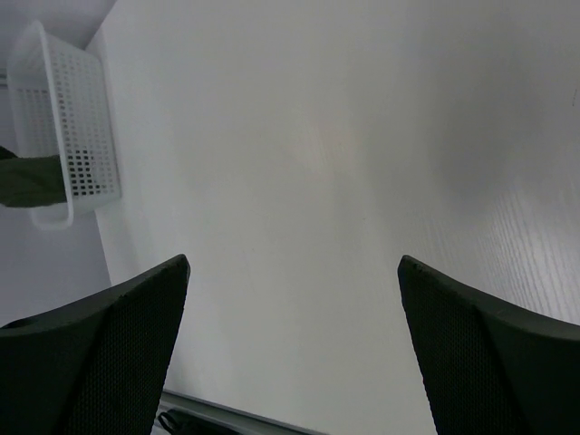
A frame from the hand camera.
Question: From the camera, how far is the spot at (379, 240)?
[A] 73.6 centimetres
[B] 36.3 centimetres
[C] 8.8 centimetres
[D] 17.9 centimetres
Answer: B

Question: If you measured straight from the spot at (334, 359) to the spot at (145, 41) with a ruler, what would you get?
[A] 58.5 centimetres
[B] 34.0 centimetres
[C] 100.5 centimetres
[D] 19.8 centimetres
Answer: A

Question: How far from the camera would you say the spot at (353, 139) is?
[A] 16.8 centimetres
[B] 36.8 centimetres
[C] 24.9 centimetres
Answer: B

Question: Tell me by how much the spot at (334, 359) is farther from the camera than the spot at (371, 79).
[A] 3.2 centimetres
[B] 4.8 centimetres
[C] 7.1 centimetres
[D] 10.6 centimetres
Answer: C

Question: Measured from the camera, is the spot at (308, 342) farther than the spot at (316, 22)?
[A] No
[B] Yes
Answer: B

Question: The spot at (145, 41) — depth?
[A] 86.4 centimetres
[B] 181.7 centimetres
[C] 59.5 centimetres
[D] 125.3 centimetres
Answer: C

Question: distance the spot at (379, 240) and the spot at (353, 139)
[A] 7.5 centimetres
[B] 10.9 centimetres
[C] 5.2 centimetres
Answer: B

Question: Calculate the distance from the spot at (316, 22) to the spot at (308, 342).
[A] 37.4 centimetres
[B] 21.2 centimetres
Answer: A

